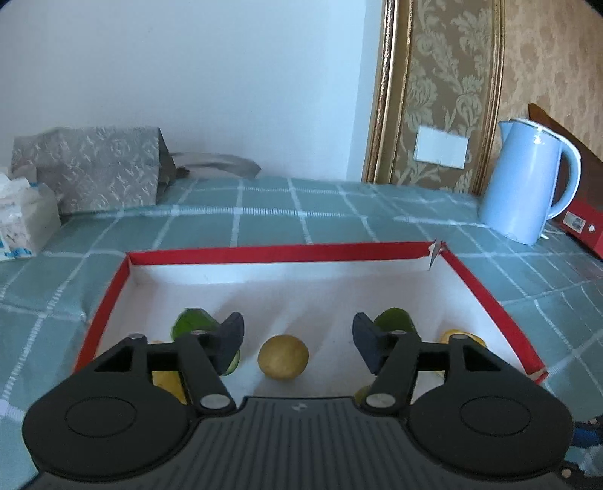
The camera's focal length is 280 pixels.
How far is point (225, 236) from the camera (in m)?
0.33
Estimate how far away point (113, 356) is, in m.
0.08
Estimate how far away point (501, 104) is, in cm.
63.8
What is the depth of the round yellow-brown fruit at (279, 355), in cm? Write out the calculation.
Physical size ≈ 2.9 cm
Opposite edges: (260, 349), (306, 365)
Size in pixels = √((306 − 260)² + (365 − 349)²) = 49 px
Distance from the camera = focal length × physical size / size in pixels = 280 × 2.9 / 49 = 16.6 cm
